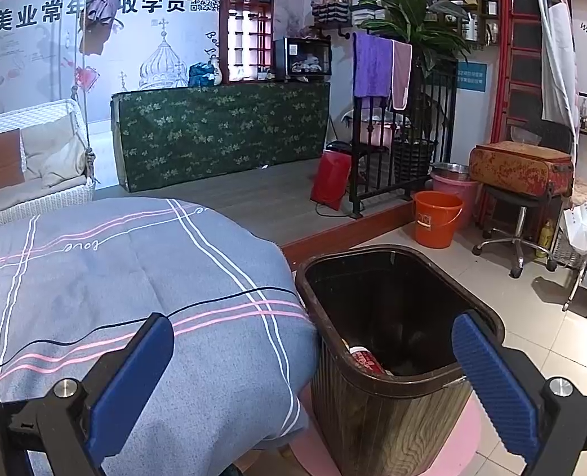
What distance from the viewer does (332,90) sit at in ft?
10.018

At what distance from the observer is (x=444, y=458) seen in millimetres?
469

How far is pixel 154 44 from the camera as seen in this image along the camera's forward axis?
2.376 metres

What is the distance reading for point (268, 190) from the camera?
2.343 m

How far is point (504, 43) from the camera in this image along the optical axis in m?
1.561

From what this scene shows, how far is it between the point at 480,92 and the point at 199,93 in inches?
80.16

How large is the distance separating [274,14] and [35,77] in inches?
88.60

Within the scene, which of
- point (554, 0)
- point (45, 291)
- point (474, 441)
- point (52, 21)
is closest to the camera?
point (45, 291)

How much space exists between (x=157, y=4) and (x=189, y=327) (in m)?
2.966

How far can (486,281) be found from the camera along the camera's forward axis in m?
1.478

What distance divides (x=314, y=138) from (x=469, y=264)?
1.958m

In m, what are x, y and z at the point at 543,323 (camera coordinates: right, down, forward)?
(1.029, 0.375, 1.135)

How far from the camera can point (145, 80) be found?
2467mm

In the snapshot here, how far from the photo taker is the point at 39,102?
1.990 meters

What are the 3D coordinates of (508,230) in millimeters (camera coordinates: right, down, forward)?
(1302, -29, 1815)

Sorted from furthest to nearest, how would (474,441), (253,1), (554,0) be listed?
1. (253,1)
2. (554,0)
3. (474,441)

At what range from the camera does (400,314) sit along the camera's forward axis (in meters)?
0.563

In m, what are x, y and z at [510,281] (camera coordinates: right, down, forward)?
(1.058, 0.226, 1.459)

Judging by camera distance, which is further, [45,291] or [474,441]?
[474,441]

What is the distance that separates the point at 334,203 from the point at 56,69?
7.698 ft

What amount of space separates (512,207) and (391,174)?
0.807 meters

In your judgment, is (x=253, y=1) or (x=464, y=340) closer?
(x=464, y=340)

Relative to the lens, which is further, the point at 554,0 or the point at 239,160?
the point at 239,160
